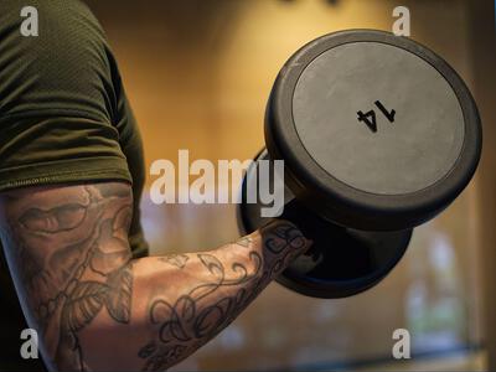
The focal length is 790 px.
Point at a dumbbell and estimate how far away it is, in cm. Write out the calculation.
Location: (363, 154)
Opposite edges: (316, 295), (403, 37)
Size in pixels = √((403 - 316)² + (295 - 37)²) = 272 px
Physical size ≈ 21.0 cm
Distance = focal length · physical size / size in pixels = 790 · 21.0 / 272 = 61.0 cm
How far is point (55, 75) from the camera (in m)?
0.532
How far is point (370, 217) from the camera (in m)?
0.577
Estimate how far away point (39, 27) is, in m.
0.546
